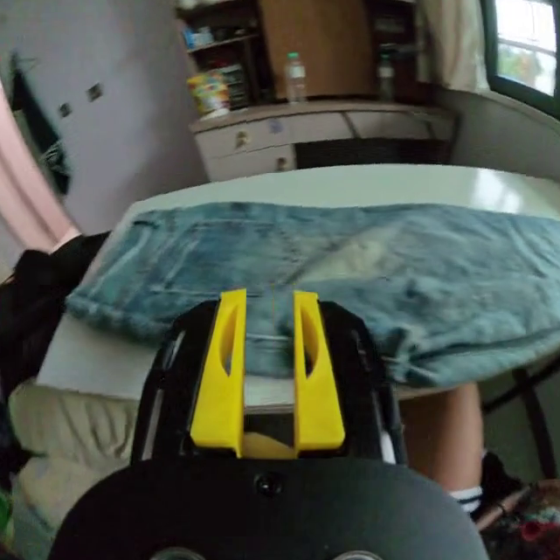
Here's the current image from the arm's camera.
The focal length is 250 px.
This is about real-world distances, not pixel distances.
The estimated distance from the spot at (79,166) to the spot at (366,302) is 87.0 in.
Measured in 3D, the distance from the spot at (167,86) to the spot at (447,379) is 71.7 in.
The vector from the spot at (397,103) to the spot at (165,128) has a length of 54.8 in.
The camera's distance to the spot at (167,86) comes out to 45.2 in.
